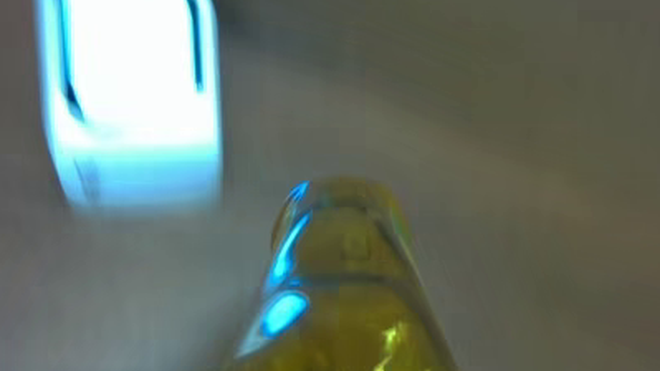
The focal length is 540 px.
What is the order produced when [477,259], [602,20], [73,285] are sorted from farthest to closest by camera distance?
[602,20] > [477,259] > [73,285]

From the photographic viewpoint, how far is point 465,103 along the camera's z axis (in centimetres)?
43.8

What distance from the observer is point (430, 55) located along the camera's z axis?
1.441 ft

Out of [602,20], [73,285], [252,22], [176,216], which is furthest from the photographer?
[602,20]

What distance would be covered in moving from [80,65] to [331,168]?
6.80 inches

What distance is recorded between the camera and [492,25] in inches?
17.66

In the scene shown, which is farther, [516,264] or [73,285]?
[516,264]

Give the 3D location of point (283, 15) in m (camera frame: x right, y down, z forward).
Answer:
(-0.035, -0.130, 0.423)

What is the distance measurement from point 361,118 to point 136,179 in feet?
0.557

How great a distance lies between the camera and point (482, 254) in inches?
15.40

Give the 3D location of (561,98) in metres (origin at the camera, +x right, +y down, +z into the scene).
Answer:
(0.200, -0.075, 0.454)

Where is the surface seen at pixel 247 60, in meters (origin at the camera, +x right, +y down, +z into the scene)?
(-0.061, -0.093, 0.412)

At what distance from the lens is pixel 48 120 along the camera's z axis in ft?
1.192

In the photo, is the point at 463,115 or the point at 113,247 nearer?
the point at 113,247

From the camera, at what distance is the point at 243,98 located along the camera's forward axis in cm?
40.2

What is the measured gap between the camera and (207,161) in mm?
368

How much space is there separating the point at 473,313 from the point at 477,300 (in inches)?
0.40

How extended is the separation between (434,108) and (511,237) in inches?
4.71

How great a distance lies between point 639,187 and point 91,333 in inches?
17.16

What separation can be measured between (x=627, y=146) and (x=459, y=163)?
6.48 inches

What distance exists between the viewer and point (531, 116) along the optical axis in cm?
44.6

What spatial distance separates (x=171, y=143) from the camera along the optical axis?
1.088ft

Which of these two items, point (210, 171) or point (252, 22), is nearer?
point (210, 171)
